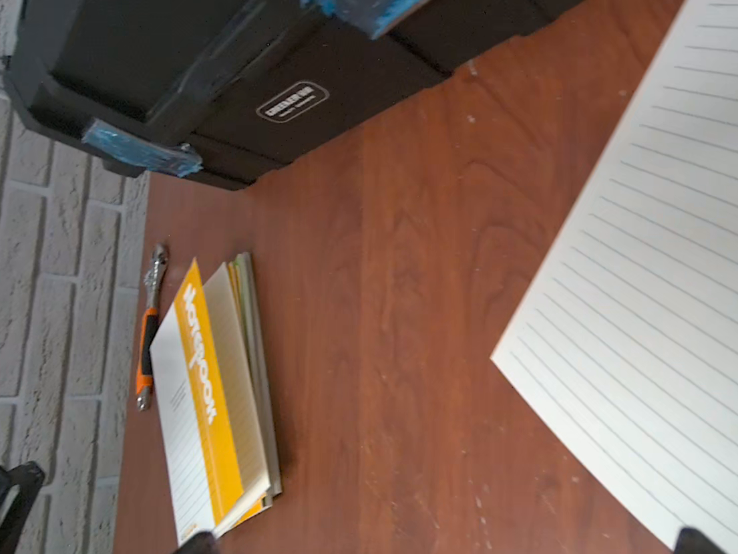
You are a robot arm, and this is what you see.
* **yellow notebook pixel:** (212, 407)
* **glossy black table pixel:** no glossy black table visible
